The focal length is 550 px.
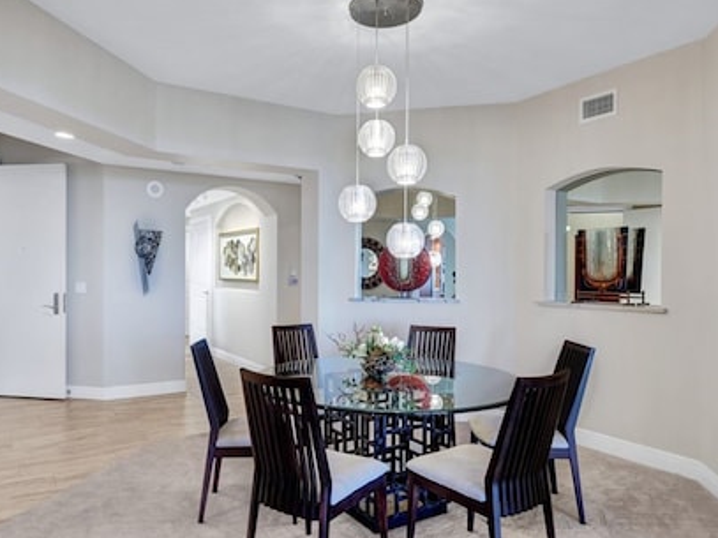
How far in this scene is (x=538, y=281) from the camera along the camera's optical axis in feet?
14.7

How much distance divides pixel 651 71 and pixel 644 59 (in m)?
0.10

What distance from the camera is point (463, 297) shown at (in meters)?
4.79

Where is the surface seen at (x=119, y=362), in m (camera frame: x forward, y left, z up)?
(5.47, 2.44, -0.95)

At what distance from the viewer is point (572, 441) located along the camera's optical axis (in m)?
2.94

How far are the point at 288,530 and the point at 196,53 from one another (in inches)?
116

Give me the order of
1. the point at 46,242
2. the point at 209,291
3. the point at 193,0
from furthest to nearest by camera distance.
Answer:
the point at 209,291
the point at 46,242
the point at 193,0

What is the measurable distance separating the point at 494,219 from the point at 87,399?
4.23 metres

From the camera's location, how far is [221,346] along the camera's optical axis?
8.38 metres

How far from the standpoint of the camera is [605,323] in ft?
13.3

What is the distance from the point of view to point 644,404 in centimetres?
384

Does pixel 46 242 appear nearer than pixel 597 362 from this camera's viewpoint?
No

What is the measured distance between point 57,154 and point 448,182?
151 inches

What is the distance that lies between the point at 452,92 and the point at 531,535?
319 cm

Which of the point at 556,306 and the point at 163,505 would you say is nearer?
the point at 163,505

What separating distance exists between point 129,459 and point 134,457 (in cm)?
4

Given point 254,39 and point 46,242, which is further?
point 46,242

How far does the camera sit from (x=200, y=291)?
9.42 meters

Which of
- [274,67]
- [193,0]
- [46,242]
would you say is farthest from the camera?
[46,242]

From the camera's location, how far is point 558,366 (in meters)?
3.33

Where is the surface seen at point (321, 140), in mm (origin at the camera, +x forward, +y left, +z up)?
(4975, 341, 1146)

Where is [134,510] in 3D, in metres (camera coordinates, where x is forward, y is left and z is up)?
(2.89, 1.21, -1.31)

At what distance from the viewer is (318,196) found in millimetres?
4979
